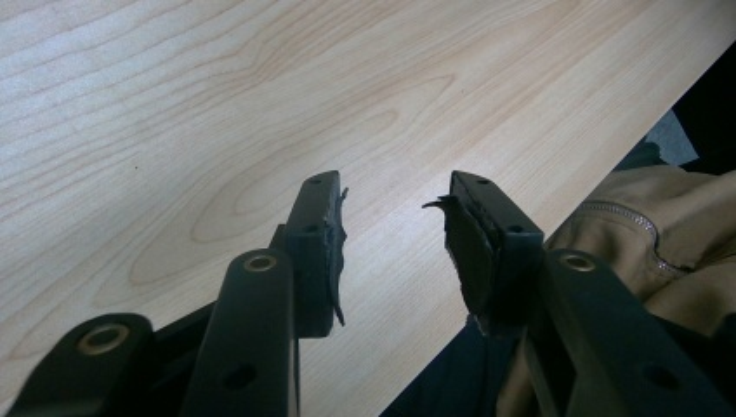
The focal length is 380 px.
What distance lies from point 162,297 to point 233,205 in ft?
0.16

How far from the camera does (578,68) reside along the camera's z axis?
0.916 feet

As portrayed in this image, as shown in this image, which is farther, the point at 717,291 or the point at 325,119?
the point at 717,291

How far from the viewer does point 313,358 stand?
0.616 ft

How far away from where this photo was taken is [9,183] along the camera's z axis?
14.5 centimetres

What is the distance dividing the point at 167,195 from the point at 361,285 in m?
0.10

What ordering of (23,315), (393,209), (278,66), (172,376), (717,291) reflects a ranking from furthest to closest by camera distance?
(717,291), (393,209), (278,66), (23,315), (172,376)

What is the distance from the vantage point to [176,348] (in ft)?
0.22

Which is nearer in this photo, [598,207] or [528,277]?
[528,277]

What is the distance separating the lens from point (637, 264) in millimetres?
292

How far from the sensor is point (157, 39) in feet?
0.55

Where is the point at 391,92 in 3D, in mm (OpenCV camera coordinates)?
(13, -66, 214)

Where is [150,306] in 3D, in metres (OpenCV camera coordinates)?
(-0.094, 0.042, 0.161)

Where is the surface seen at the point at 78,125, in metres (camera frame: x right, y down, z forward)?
(-0.120, -0.034, 0.155)

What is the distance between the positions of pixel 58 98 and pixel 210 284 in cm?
9.9

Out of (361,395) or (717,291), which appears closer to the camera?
(361,395)

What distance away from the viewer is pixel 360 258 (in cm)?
20.1

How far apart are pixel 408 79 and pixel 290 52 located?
0.07 meters

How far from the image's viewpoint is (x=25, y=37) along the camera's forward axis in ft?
0.49

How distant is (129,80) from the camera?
0.535ft

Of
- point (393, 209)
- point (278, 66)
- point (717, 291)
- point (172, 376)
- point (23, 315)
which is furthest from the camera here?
point (717, 291)

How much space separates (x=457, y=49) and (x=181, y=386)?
232 millimetres

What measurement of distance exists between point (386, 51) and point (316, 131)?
0.212 feet
